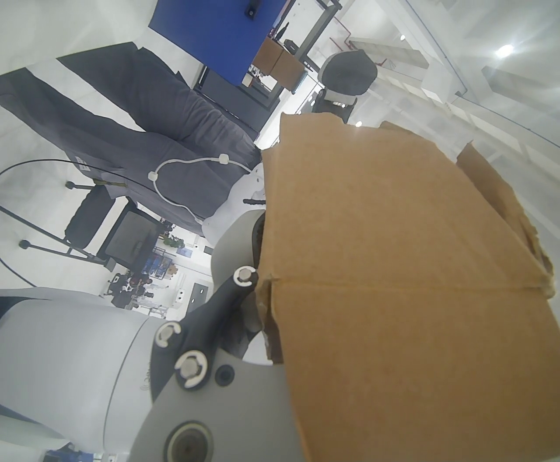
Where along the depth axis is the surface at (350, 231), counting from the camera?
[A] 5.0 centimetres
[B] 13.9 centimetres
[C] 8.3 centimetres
C
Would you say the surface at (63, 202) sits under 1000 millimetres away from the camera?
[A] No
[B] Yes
A
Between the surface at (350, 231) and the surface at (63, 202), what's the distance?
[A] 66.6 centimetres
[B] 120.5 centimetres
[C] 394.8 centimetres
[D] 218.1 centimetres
D
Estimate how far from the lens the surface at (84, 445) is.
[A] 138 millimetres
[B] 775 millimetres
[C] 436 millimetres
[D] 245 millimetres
D
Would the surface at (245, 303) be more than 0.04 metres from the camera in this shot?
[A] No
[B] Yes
B
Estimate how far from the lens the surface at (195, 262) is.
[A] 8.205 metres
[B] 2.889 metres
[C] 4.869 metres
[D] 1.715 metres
C
